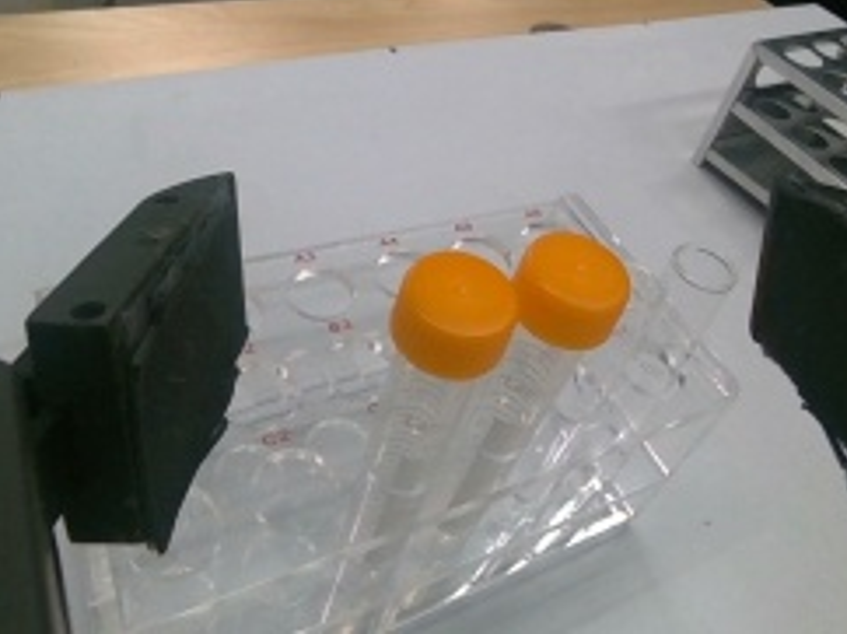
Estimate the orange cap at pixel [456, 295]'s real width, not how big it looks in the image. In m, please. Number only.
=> 0.019
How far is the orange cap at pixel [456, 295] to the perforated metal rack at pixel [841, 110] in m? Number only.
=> 0.273
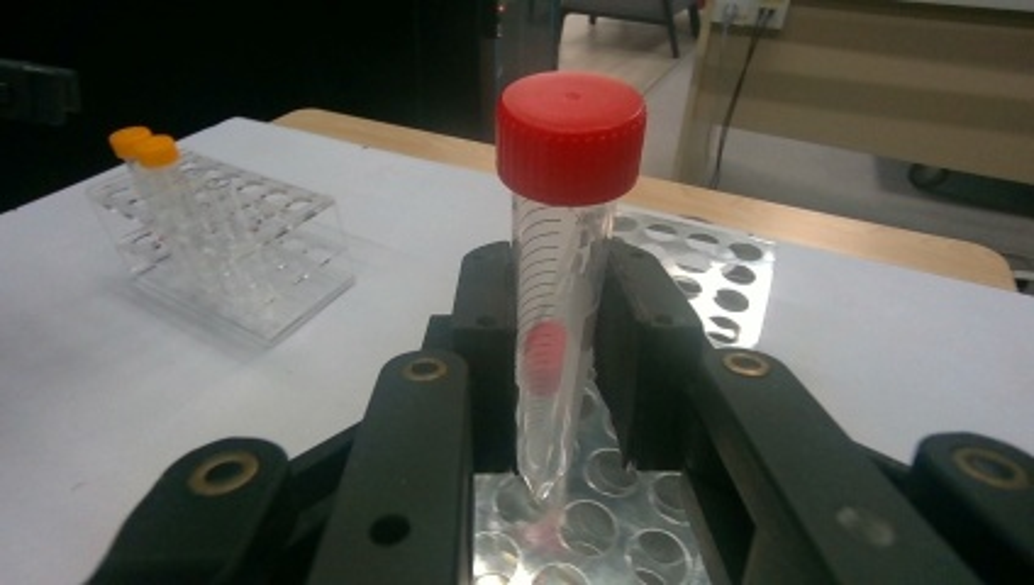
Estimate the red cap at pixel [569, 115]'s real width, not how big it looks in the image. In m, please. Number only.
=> 0.018
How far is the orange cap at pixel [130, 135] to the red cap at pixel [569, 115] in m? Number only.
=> 0.344
